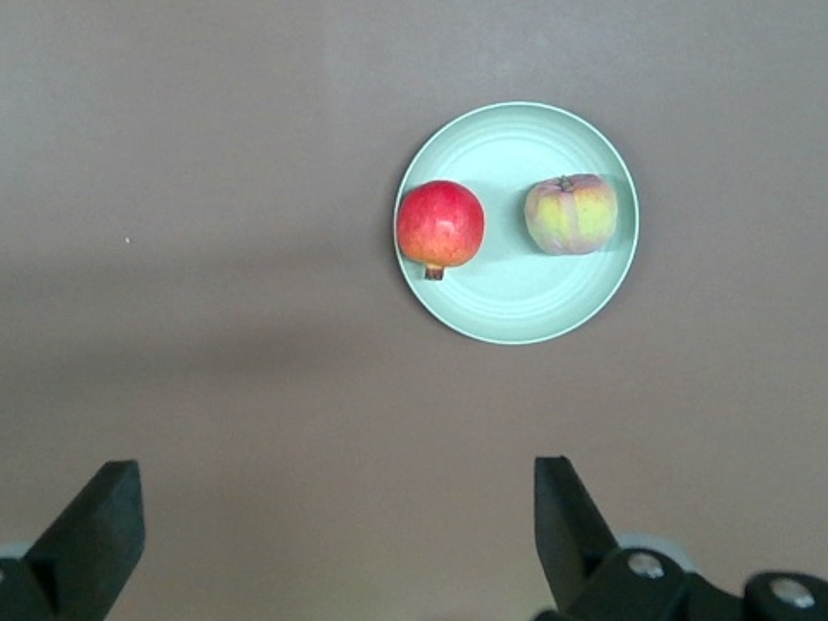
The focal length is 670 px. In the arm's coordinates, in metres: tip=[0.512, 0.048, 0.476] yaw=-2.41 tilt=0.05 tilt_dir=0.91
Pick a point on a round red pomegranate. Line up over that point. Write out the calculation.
Round red pomegranate: at (441, 217)
Where the gripper would land: (389, 227)
Gap right in the image ≈ 0.047 m
Gap up in the image ≈ 0.017 m
Image right, in the arm's axes = (cos(yaw), sin(yaw)) = (cos(-2.41), sin(-2.41)) = (-0.744, -0.668)
Image up, in the arm's axes = (-sin(yaw), cos(yaw)) = (0.668, -0.744)
Move = gap right × image right + gap up × image up = 0.047 × (-0.744, -0.668) + 0.017 × (0.668, -0.744) = (-0.024, -0.044) m
Target = tip + move = (0.512, 0.048) + (-0.024, -0.044) = (0.488, 0.004) m
Length of the move = √((-0.024)² + (-0.044)²) = 0.050 m
Lined up before the move (within 0.02 m)? 0.050 ≥ 0.02, so no
